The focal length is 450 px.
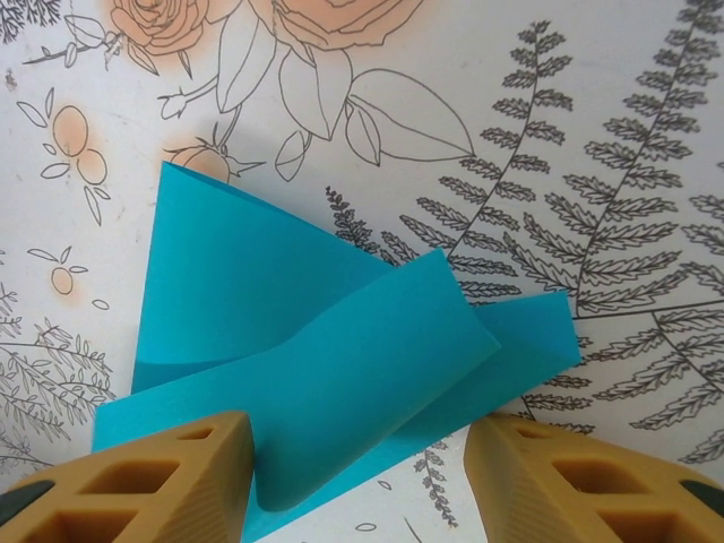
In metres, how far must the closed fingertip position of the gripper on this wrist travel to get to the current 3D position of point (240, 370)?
0.03

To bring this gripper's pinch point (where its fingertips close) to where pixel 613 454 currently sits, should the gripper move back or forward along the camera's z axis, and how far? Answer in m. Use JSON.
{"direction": "back", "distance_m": 0.022}

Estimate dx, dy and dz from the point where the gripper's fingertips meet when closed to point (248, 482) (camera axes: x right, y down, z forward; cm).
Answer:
(-2.4, 0.9, -0.2)

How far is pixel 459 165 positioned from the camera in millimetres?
79

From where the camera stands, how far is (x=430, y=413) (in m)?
0.09

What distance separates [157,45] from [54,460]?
140 millimetres

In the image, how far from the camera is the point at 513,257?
8.0cm

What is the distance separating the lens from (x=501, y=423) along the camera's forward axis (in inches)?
3.28

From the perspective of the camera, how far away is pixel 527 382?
8.0 centimetres

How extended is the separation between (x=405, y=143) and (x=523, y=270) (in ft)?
0.10

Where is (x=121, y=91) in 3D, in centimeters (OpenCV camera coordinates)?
(-5.5, -4.1, 10.1)

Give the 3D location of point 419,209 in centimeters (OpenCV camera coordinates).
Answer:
(1.1, -1.1, 8.4)

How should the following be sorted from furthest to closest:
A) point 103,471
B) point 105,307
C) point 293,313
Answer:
1. point 105,307
2. point 293,313
3. point 103,471

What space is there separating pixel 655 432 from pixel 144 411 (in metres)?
0.11

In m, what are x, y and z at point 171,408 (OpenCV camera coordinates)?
(-0.046, 0.033, 0.107)

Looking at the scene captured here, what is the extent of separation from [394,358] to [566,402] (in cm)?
3.5

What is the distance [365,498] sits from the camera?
0.349ft

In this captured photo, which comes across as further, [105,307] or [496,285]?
[105,307]

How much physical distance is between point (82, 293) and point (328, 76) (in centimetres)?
9.3

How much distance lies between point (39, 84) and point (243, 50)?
6.0 centimetres

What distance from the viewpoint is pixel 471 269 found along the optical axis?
8.3 cm

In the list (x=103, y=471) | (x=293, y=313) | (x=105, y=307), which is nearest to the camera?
(x=103, y=471)

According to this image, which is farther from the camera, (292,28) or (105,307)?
(105,307)

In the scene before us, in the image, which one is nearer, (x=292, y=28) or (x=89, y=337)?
(x=292, y=28)

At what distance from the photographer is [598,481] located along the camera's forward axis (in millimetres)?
73

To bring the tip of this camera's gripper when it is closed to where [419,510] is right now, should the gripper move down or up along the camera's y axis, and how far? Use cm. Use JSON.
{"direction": "down", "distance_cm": 2.1}

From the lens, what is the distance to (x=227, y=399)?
0.330ft
